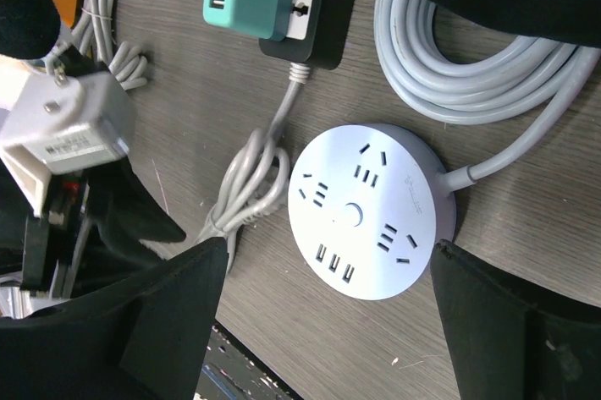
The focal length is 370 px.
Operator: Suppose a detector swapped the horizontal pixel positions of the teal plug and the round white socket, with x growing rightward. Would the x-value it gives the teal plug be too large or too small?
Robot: Too large
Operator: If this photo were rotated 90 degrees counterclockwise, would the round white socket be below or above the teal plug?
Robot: Above
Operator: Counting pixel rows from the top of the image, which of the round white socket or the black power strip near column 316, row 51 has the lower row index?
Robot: The black power strip
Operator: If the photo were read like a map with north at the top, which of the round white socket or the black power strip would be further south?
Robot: The round white socket
